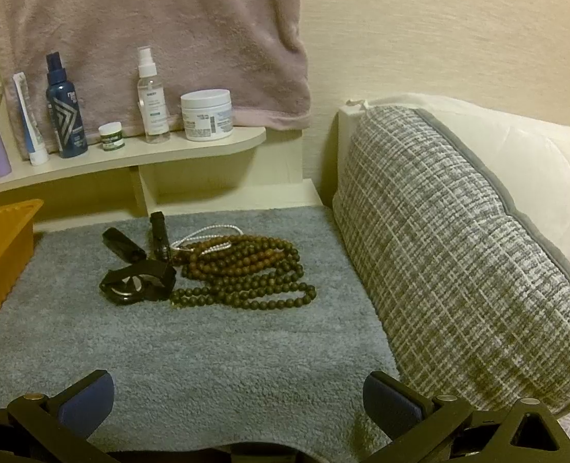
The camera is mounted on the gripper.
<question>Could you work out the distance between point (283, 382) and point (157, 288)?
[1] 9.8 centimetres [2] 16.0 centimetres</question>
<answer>2</answer>
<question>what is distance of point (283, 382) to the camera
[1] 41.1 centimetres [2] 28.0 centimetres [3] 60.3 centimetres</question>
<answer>2</answer>
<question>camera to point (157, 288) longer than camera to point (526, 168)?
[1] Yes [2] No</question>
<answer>2</answer>
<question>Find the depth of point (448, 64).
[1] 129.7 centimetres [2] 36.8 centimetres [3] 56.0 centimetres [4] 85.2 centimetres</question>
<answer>3</answer>
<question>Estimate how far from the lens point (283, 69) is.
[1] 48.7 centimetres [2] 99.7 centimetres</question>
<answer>1</answer>
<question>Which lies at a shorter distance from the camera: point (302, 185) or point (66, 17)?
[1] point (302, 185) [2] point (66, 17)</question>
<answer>2</answer>
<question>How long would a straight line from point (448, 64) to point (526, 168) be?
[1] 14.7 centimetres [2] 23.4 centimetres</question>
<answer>2</answer>
